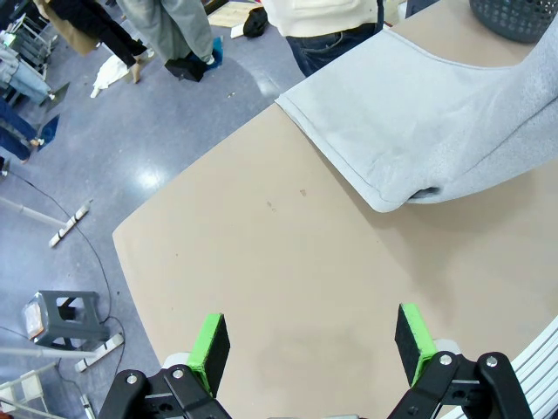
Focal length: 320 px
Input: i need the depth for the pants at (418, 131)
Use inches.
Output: 18.2
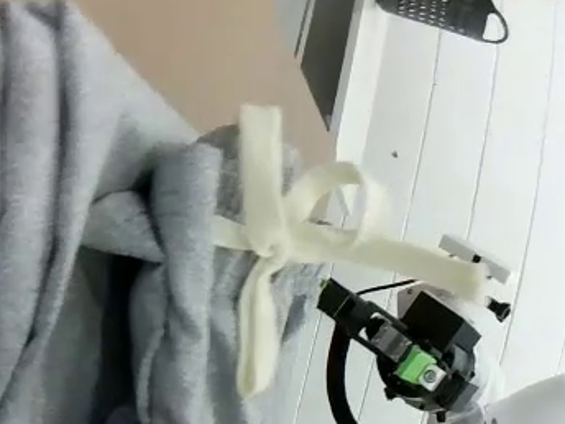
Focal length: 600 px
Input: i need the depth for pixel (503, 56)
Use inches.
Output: 67.1
